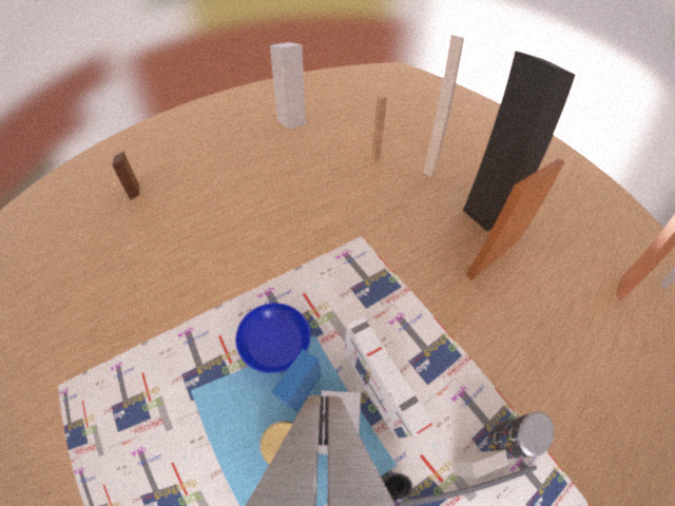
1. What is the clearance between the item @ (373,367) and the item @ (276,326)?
6.1 cm
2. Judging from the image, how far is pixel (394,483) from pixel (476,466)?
13.4 cm
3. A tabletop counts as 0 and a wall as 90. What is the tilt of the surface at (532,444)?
0 deg
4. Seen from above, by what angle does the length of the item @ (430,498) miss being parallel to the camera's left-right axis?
1 deg
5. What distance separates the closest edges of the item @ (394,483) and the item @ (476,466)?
8.6 cm
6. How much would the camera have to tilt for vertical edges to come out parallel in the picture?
51 deg
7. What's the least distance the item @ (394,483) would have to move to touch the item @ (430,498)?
1.5 cm
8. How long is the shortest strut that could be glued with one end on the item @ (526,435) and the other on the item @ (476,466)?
1.3 cm
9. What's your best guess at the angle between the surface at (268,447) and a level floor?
1 deg
